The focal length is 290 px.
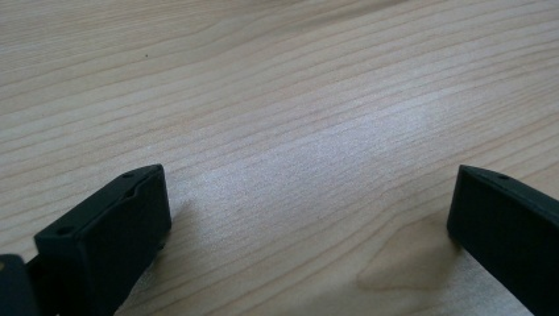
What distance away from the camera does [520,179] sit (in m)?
0.104

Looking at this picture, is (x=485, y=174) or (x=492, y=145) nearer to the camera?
(x=485, y=174)

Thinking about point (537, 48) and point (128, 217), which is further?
point (537, 48)

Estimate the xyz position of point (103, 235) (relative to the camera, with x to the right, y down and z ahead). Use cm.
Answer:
(-3.6, 1.6, 5.9)

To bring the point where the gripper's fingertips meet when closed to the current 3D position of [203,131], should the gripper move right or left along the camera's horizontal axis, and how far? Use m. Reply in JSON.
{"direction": "left", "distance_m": 0.040}

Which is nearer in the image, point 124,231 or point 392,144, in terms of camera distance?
point 124,231

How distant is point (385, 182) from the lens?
0.104 metres

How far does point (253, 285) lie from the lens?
3.50 inches

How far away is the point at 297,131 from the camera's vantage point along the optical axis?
113 millimetres

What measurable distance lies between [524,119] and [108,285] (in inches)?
6.04

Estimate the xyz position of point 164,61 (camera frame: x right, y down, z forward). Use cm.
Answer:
(-5.3, -4.4, 13.0)

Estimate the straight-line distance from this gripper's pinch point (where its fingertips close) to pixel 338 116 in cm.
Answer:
2.8

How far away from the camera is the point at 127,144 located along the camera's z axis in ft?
0.364

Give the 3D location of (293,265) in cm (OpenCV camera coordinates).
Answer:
(0.4, 3.4, 9.1)

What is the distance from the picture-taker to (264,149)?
11.0 centimetres

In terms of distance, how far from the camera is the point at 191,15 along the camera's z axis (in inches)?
5.64

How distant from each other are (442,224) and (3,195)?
0.154 metres

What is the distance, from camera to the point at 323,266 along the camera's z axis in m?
0.091

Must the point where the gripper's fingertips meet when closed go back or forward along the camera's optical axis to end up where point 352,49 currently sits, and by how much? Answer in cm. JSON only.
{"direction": "forward", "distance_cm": 2.0}

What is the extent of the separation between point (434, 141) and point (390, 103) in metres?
0.023

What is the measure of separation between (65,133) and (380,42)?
0.142 meters

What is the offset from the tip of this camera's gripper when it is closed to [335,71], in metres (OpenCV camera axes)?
(0.015, -0.046, 0.013)

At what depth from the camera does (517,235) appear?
0.065m

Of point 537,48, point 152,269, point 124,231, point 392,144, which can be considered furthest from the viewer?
point 537,48

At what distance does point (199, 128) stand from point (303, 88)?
47 millimetres

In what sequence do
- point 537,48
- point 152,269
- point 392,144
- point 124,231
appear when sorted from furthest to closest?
1. point 537,48
2. point 392,144
3. point 152,269
4. point 124,231
